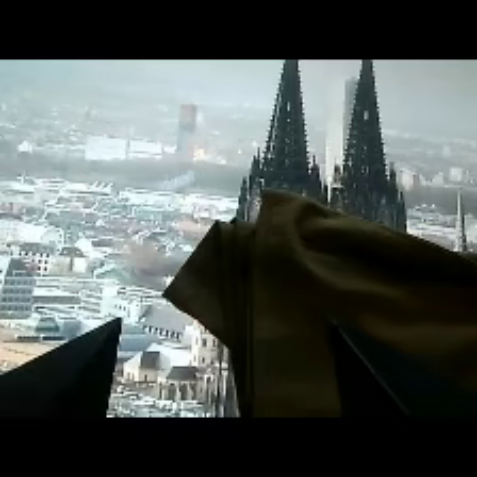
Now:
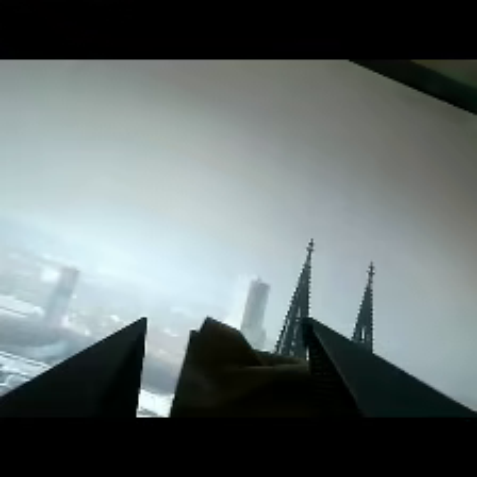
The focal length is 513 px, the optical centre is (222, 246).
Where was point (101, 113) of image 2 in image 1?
out of view
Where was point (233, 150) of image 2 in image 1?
out of view
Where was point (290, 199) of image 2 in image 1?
out of view
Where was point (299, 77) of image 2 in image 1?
out of view
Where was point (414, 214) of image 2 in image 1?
out of view
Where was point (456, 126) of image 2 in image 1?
out of view
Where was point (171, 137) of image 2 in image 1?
out of view
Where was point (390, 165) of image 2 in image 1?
out of view
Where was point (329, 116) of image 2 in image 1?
out of view
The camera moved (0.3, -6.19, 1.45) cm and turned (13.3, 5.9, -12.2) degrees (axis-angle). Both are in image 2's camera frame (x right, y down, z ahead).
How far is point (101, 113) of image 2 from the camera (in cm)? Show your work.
In image 1: out of view, so can't triangulate
Depth by eye ≈ 48.2 cm
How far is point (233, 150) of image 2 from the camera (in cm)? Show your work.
In image 1: out of view, so can't triangulate
Depth by eye ≈ 49.4 cm
